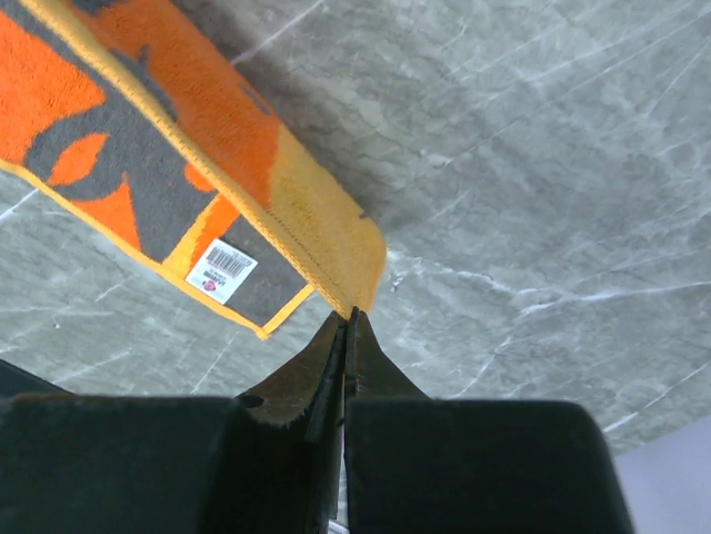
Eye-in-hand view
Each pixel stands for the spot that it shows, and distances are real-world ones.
What distance is there between the point at (427, 102) and the point at (48, 51)? Answer: Straight line: 0.191 metres.
What distance is the point at (662, 320) from the camera at? Answer: Approximately 0.283 metres.
How far is the point at (634, 164) to the point at (408, 231)? Answer: About 0.125 metres.
What is the distance between the camera and the point at (634, 164)? Answer: Maybe 0.227 metres.
Along the viewing direction, how far away is the point at (408, 231)? Answer: 0.260 metres from the camera.
